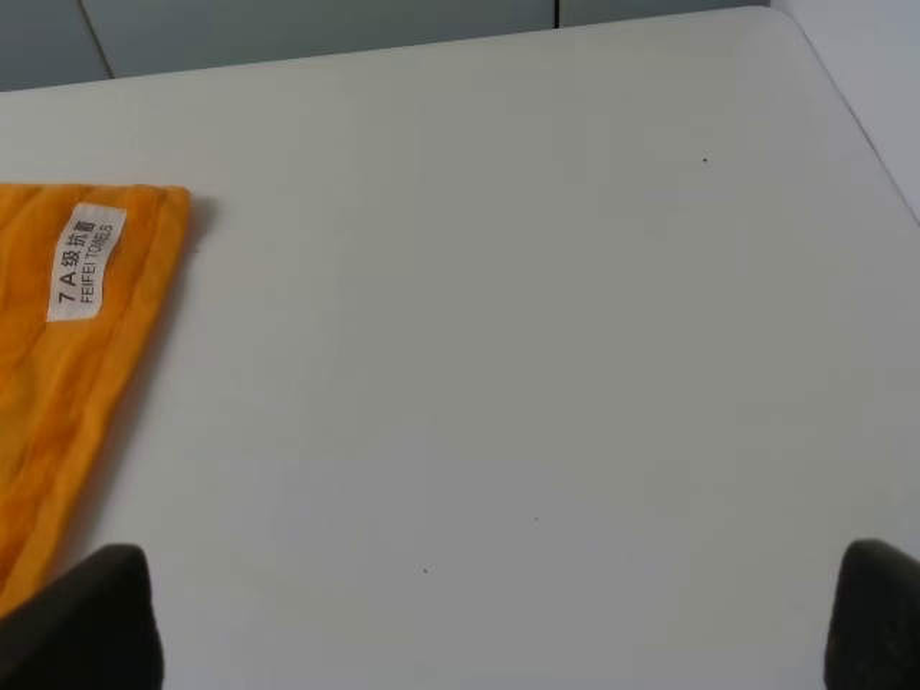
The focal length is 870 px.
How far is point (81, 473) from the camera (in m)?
0.426
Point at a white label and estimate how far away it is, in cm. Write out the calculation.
Pixel: (91, 233)
Endpoints: (55, 256), (104, 270)
Apparent span = √((104 - 55)² + (270 - 256)²) = 51 px
Actual span ≈ 3.2 cm
Depth = focal length · actual span / apparent span = 870 · 3.2 / 51 = 54.6 cm
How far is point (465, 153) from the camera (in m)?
0.568
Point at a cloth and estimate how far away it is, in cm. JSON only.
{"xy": [65, 370], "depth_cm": 46.8}
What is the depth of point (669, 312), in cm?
48.0
